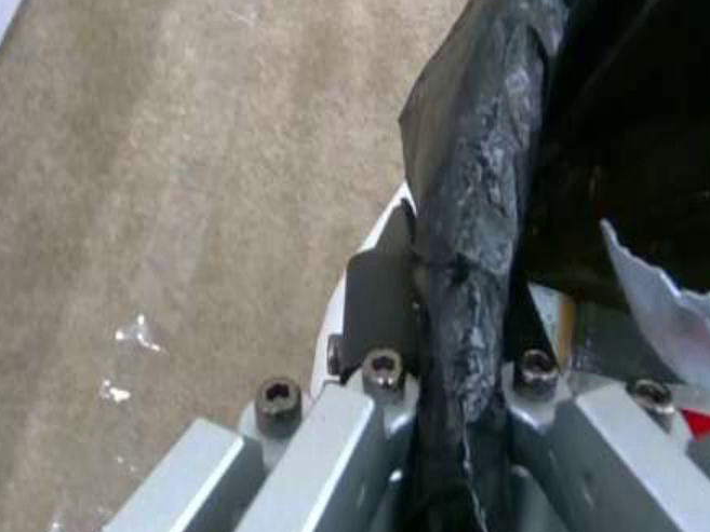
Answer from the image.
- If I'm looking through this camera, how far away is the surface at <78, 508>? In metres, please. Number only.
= 0.439
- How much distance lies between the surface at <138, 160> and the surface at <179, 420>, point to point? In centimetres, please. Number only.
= 21.3
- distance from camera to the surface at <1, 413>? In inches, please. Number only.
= 17.7
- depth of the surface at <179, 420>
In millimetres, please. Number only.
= 476
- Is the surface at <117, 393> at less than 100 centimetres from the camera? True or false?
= true
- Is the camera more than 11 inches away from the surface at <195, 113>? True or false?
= true
